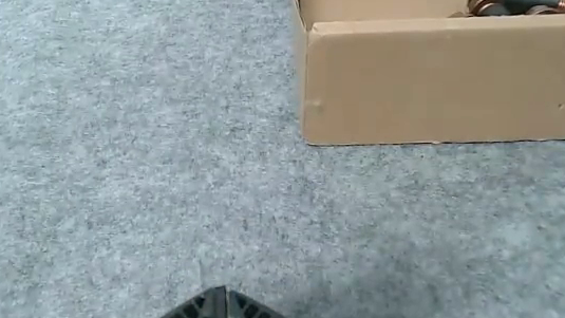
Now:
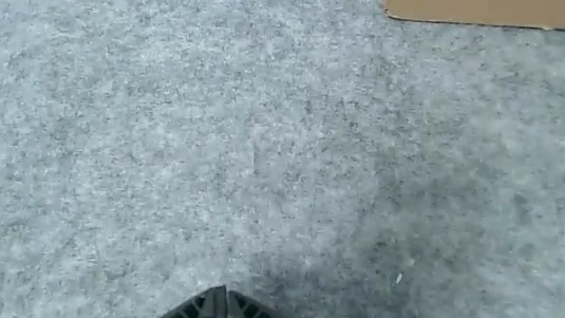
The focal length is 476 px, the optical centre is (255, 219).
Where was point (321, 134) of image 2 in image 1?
[257, 247]
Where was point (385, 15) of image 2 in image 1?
[304, 143]
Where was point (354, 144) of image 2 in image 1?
[286, 253]
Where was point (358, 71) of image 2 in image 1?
[285, 190]
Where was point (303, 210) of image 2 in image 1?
hidden
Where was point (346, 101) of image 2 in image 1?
[277, 217]
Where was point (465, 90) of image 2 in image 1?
[375, 199]
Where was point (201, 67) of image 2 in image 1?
[151, 199]
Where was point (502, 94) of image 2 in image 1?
[406, 199]
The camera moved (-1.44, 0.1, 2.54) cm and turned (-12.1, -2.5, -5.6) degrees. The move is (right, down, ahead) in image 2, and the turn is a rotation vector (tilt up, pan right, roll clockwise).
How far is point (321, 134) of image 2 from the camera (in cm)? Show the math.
Same point in image 1: (257, 247)
Lens distortion: small
Corrected for the turn = (257, 247) rotated by (12.1, 2.5, 5.6) degrees = (280, 147)
Parallax in x = 280 − 321 = -41 px
Pixels from centre = 280 − 255 = 25 px
Depth = (focal length × move right − pixels from centre × move ahead) / parallax = (476 × (-1.44) − 25 × 2.54) / (-41) = (-685.44 − 63.5) / (-41) = -748.94 / (-41) = 18.3 cm
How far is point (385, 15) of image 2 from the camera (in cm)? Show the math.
Same point in image 1: (304, 143)
Lens distortion: small
Corrected for the turn = (304, 143) rotated by (12.1, 2.5, 5.6) degrees = (341, 41)
Parallax in x = 341 − 385 = -44 px
Pixels from centre = 341 − 255 = 86 px
Depth = (focal length × move right − pixels from centre × move ahead) / parallax = (476 × (-1.44) − 86 × 2.54) / (-44) = (-685.44 − 218.44) / (-44) = -903.88 / (-44) = 20.5 cm
